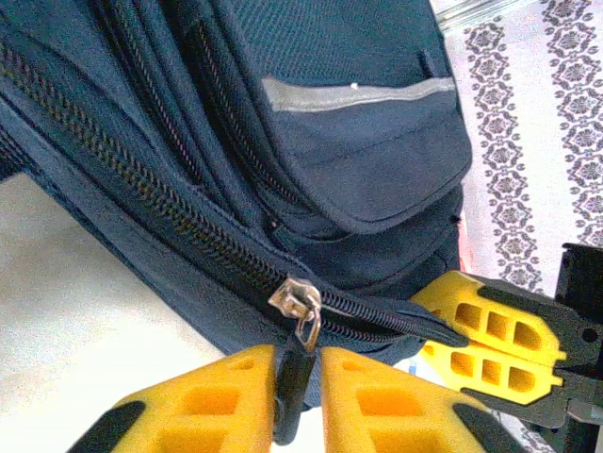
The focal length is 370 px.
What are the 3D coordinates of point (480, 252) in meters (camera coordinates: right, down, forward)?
(0.374, 0.046, 0.743)

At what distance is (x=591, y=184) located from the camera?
644 mm

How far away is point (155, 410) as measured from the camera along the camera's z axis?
6.2 cm

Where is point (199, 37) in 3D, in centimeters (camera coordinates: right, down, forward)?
(-2.4, -4.9, 9.3)

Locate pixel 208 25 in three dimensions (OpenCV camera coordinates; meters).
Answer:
(-0.022, -0.051, 0.092)

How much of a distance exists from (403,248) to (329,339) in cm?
7.6

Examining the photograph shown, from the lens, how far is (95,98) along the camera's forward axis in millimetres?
73

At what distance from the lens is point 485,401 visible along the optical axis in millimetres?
164

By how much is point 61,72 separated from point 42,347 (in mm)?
80

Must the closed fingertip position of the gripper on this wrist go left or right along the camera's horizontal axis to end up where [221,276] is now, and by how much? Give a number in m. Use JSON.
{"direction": "left", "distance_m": 0.020}

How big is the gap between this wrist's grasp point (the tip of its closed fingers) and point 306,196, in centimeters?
4.8

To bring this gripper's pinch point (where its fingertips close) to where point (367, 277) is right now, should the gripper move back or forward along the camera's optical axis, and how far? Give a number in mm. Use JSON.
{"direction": "forward", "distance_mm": 56}

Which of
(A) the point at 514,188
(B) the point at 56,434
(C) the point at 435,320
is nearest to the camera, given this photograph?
(B) the point at 56,434

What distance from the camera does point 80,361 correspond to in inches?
4.53

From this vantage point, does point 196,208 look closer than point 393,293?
Yes

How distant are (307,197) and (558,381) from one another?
0.438 ft

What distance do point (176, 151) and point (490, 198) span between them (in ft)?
2.517

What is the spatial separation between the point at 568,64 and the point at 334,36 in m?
0.728

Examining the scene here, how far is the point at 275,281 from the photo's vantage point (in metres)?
0.094

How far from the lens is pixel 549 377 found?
0.153 meters

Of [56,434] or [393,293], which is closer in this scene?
[56,434]

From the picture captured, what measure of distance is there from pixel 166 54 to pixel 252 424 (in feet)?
0.263

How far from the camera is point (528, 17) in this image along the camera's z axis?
0.697 meters

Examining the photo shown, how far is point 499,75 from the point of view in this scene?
2.376 ft

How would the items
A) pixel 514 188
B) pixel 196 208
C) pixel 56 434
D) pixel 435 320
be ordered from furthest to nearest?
pixel 514 188 → pixel 435 320 → pixel 56 434 → pixel 196 208

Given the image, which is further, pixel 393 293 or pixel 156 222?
pixel 393 293

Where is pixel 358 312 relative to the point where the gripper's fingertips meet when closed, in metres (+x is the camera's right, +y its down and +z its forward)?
(0.018, -0.010, 0.015)
